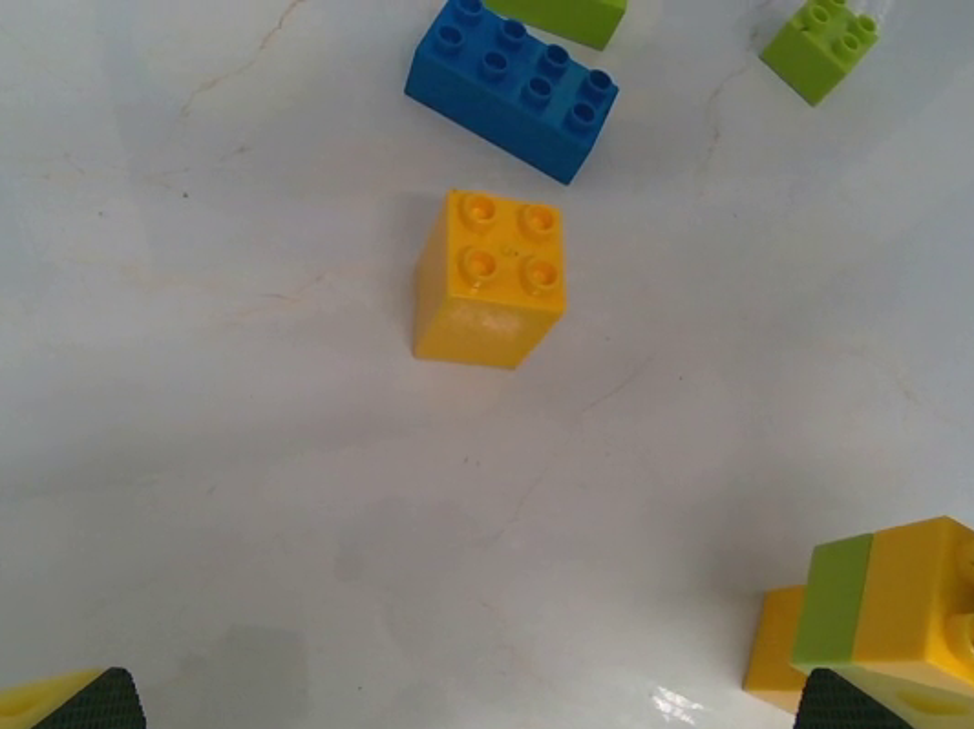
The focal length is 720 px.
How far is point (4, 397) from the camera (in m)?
0.175
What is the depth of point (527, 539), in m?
0.201
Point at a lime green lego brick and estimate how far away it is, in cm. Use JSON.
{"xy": [825, 644], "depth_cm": 16.3}
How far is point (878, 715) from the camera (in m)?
0.077
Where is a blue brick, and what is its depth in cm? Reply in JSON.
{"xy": [516, 90], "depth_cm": 22.6}
